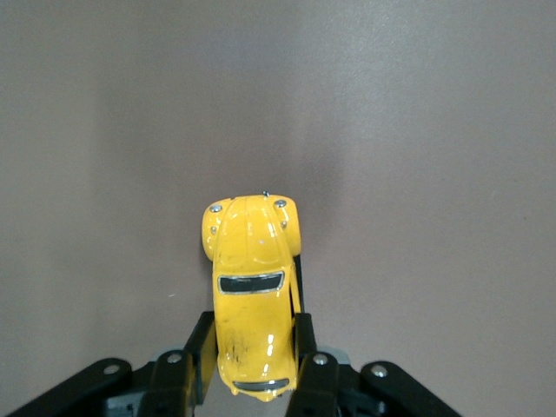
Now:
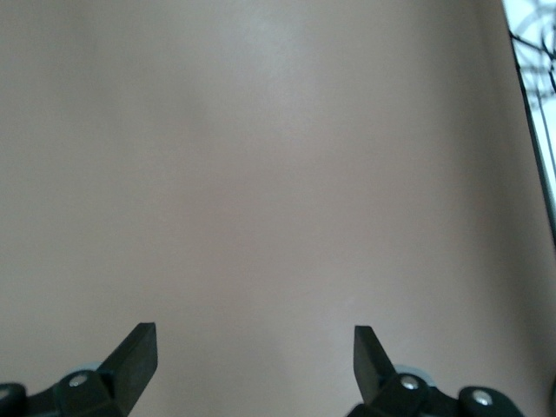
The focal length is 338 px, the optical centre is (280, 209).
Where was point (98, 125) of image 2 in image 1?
[117, 42]
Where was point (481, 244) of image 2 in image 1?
out of view
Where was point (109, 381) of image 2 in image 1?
on the gripper
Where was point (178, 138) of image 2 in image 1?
[278, 144]
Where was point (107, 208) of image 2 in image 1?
[64, 227]
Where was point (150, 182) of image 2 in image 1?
[178, 212]
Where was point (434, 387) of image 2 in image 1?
on the gripper
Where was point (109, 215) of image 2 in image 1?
[63, 244]
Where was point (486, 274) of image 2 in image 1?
out of view
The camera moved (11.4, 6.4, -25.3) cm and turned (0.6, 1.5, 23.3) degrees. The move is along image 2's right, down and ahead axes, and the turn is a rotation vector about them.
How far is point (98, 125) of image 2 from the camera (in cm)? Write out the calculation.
Same point in image 1: (117, 42)
Lens distortion: small
Without the rotation = (117, 42) rotated by (-0.6, -1.5, -23.3) degrees = (54, 124)
Disparity in x = 54 - 98 = -44 px
Pixels from centre = 54 - 280 = -226 px
Depth = (focal length × move right - pixels from centre × move ahead) / disparity = (338 × 11.4 - (-226) × (-25.3)) / (-44) = (3853.2 - 5717.8) / (-44) = -1864.6 / (-44) = 42.4 cm
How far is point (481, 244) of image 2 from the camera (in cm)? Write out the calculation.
Same point in image 1: out of view, so can't triangulate
Depth by eye ≈ 46.8 cm
